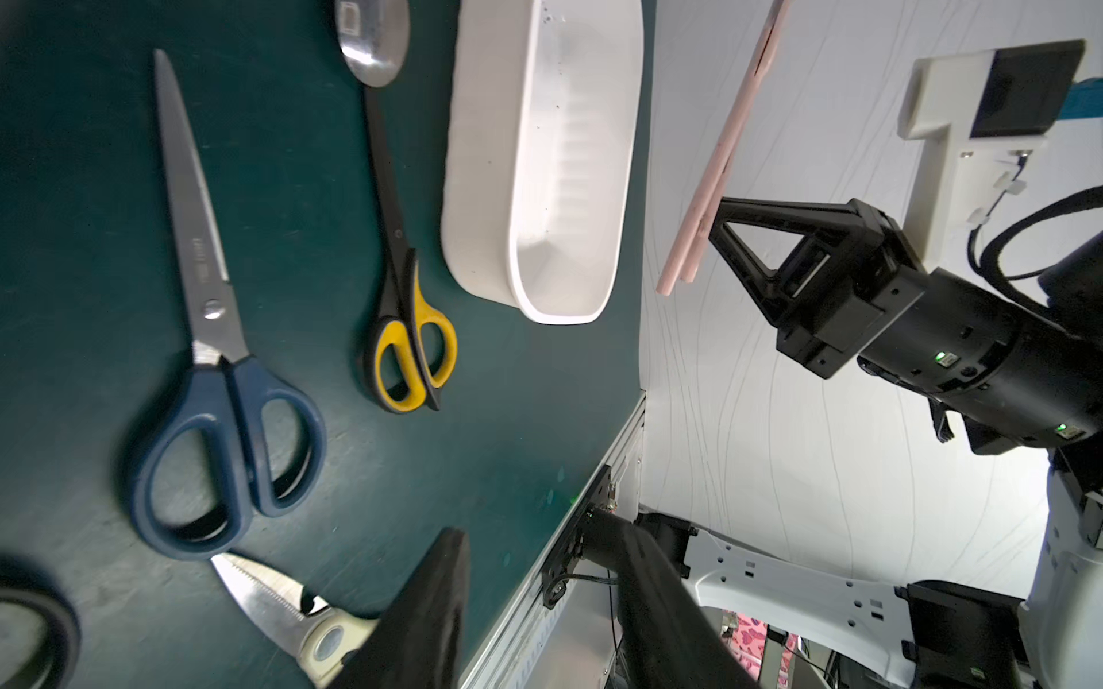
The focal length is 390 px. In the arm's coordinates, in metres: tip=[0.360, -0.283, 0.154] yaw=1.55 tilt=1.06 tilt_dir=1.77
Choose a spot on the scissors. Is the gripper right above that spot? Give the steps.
Scissors: pixel (224, 398)
Going straight down, the gripper lands at: (266, 421)
Gap right in the image ≈ -0.012 m
Gap up in the image ≈ 0.014 m
Image right, in the arm's axes = (cos(yaw), sin(yaw)) = (cos(1.55), sin(1.55)) = (0.021, 1.000)
Image up, in the arm's axes = (-sin(yaw), cos(yaw)) = (-1.000, 0.021)
Move = gap right * image right + gap up * image up = -0.012 * (0.021, 1.000) + 0.014 * (-1.000, 0.021) = (-0.014, -0.012) m
Target = tip + move = (0.360, -0.283) + (-0.014, -0.012) = (0.346, -0.295) m
Distance to move = sqrt((-0.014)^2 + (-0.012)^2) = 0.018 m
Lined up (within 0.02 m)? 0.018 < 0.02, so yes
